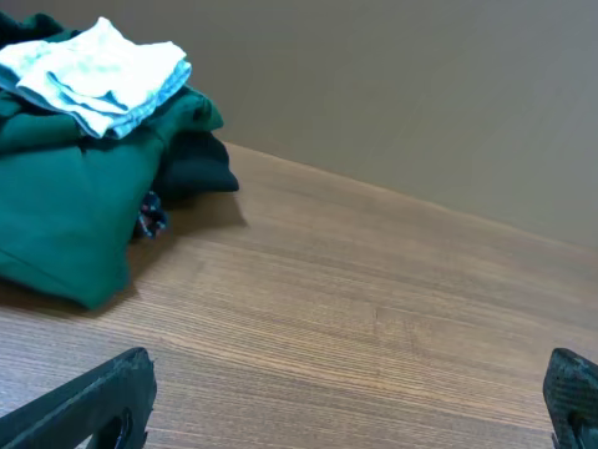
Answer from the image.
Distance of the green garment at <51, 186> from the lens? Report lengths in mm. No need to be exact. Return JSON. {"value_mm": 285}
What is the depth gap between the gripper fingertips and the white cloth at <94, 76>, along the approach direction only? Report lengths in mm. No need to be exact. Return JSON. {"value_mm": 272}
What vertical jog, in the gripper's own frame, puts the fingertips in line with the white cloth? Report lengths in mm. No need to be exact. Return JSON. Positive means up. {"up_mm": 38}
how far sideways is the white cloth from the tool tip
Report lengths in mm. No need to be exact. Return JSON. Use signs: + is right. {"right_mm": -210}
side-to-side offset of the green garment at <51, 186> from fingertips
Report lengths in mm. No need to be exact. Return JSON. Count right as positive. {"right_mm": -215}
